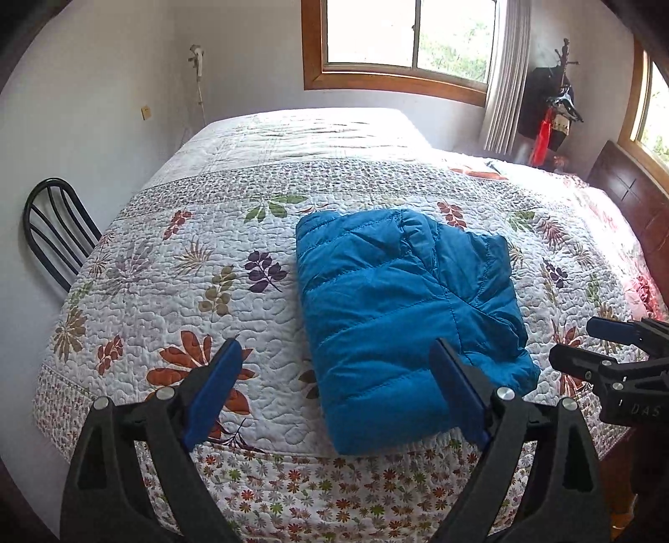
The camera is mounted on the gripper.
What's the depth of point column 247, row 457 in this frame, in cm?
22.5
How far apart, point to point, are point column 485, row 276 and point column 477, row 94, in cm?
222.0
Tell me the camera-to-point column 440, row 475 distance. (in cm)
20.2
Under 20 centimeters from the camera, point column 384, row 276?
no
